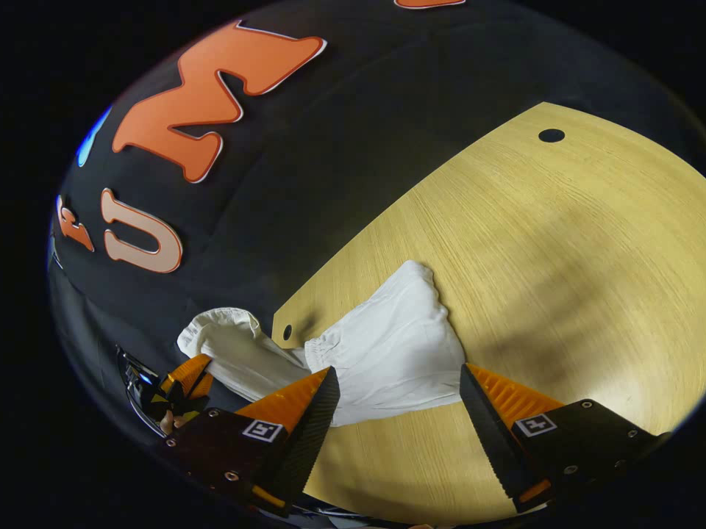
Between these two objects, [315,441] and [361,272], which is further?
[361,272]

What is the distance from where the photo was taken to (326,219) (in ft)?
1.748

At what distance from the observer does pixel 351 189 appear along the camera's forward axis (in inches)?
18.84

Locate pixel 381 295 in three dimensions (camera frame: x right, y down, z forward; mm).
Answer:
(44, 56, 367)

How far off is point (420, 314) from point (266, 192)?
388 mm

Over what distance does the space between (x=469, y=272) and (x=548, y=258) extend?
113 mm

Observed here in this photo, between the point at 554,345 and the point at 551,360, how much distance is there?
0.018 metres

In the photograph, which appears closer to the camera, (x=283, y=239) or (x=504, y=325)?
(x=504, y=325)

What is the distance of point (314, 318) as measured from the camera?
0.577 metres

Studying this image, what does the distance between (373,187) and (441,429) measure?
508 millimetres

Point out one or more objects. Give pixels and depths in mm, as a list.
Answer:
- wooden table [583,264]: 162 mm

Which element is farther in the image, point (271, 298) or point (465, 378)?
point (271, 298)

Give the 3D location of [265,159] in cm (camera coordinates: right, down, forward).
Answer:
(-17.1, -21.9, 37.6)

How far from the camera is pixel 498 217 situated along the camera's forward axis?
0.939ft

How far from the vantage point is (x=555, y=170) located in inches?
8.81

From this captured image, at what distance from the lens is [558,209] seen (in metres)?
0.208

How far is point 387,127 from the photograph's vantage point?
1.207ft

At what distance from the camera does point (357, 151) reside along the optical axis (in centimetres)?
40.5
